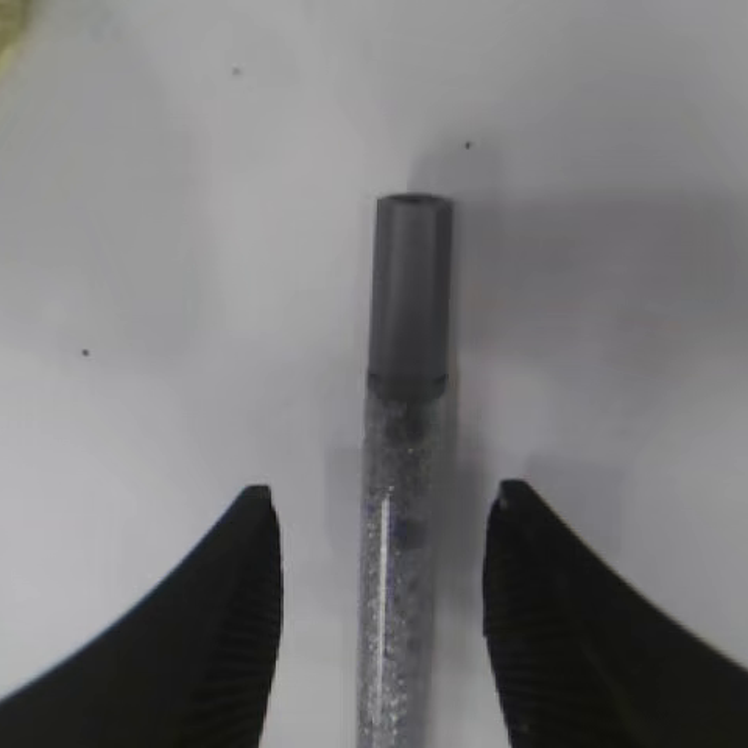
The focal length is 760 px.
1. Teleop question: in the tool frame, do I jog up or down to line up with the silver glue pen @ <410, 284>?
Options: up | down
up
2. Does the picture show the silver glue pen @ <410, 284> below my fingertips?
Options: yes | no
no
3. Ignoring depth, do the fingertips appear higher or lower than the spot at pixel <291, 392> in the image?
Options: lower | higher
lower
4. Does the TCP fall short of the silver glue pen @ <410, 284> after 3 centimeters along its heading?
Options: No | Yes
No
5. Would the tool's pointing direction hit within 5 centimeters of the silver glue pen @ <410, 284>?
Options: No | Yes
Yes
